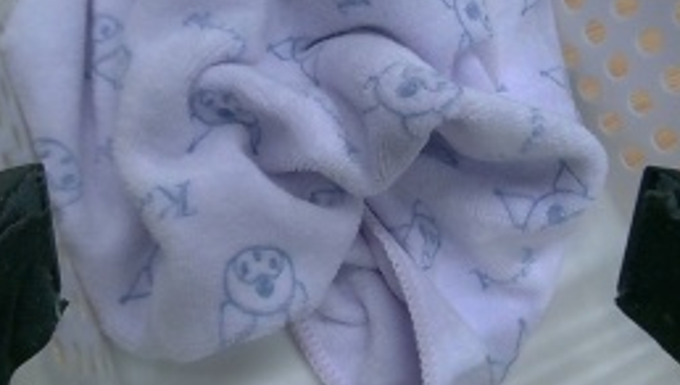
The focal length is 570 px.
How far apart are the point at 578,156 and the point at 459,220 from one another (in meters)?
0.039

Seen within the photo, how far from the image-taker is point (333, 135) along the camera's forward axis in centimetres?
14.9

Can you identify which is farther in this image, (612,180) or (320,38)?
(612,180)

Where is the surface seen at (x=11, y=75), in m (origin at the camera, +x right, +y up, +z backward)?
(-0.093, 0.033, -0.152)

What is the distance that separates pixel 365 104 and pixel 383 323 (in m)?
0.078

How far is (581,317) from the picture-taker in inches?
8.50

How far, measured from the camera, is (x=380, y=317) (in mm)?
191

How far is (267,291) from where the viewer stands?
5.70 inches

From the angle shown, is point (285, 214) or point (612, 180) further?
point (612, 180)

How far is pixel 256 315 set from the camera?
0.143 m

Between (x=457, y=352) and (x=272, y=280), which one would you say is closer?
(x=272, y=280)

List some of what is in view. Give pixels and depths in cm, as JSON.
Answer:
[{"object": "lilac printed cloth", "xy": [314, 135], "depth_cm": 14.8}]

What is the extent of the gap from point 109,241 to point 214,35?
65mm

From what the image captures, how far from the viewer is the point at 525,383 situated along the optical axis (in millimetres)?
204

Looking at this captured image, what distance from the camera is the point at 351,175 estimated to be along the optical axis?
0.153 meters

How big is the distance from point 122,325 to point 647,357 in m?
0.180

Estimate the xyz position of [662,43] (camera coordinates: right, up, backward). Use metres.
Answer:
(0.104, 0.049, -0.195)

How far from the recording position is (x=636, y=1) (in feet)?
0.647
